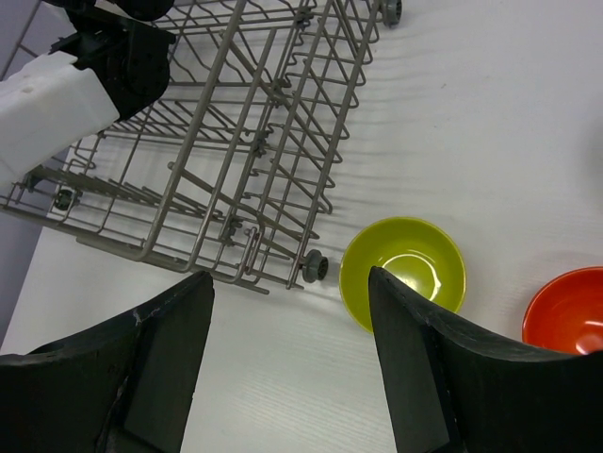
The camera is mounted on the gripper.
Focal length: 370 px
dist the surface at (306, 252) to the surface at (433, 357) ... 351 millimeters
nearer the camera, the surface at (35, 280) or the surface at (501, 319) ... the surface at (501, 319)
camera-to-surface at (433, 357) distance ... 78 millimeters
